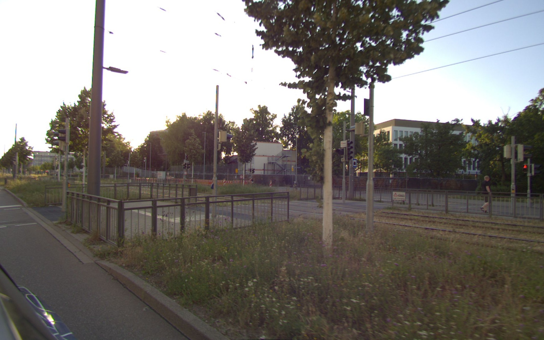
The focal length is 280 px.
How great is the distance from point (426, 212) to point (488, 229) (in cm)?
356

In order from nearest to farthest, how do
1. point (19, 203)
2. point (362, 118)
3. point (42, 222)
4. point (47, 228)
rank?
point (47, 228) < point (42, 222) < point (19, 203) < point (362, 118)

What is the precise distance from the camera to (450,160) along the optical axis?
48535mm

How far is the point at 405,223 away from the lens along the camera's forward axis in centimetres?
914

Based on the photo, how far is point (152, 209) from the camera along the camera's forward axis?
11422 mm

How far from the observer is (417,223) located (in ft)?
31.1

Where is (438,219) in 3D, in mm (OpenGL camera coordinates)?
(6411, -1830, -10595)

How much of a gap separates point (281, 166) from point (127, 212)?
49.5 meters

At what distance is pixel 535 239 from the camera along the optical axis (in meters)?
6.91

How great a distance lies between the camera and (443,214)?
38.2 ft

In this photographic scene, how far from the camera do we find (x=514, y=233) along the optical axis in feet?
25.7

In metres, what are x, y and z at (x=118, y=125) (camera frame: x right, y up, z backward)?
(-9.25, 2.66, -17.56)

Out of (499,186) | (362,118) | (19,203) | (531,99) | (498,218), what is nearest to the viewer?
(498,218)

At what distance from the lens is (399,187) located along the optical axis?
46.1 metres

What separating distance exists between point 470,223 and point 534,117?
25762mm

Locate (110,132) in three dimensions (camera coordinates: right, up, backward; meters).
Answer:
(-9.58, 2.15, -17.27)

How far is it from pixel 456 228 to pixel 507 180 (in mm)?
33146

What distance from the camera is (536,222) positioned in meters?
9.56

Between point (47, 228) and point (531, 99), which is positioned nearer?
point (47, 228)

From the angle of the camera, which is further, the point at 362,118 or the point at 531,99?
the point at 362,118

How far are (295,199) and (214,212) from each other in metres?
8.89

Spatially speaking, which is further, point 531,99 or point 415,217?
point 531,99

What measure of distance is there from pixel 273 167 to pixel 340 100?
5437cm
